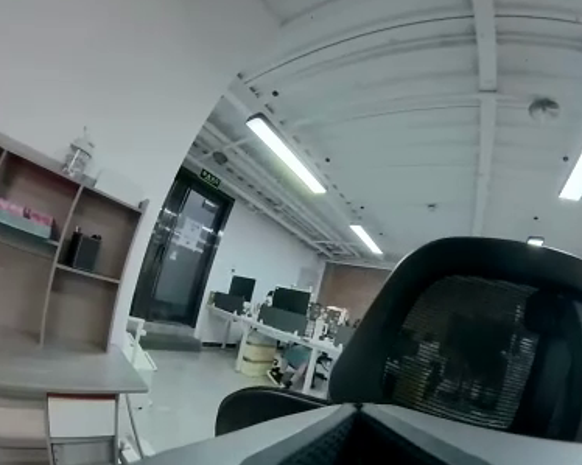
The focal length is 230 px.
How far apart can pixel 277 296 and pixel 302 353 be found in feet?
2.846

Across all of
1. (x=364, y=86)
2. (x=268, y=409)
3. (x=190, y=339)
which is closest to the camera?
(x=268, y=409)

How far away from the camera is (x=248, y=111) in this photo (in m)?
2.346

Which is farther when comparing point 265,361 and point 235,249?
point 235,249

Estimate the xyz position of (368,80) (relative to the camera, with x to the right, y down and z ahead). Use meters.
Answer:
(0.549, -1.276, 1.783)

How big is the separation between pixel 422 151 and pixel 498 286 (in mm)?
2530

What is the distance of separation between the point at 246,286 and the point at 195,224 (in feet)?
4.601

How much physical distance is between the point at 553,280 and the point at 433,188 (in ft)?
9.917

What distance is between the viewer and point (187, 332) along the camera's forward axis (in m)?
3.757

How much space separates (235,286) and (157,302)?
1261mm

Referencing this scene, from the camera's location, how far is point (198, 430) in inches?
56.14

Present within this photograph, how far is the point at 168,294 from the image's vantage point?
12.118 feet

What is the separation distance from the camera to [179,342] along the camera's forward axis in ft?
11.075

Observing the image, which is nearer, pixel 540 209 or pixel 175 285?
pixel 540 209

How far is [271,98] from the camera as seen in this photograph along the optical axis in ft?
7.710

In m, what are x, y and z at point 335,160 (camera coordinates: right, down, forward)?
(0.517, -0.896, 2.924)

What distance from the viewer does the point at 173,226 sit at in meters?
3.798

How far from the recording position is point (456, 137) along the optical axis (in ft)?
6.030

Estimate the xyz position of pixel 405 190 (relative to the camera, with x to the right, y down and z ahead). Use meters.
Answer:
(1.457, -0.609, 2.894)

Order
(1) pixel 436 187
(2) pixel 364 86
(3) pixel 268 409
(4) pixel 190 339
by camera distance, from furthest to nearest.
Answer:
1. (4) pixel 190 339
2. (1) pixel 436 187
3. (2) pixel 364 86
4. (3) pixel 268 409

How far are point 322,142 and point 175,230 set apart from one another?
2.630 metres

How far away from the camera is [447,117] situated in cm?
171.9

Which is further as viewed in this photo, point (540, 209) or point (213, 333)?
point (213, 333)
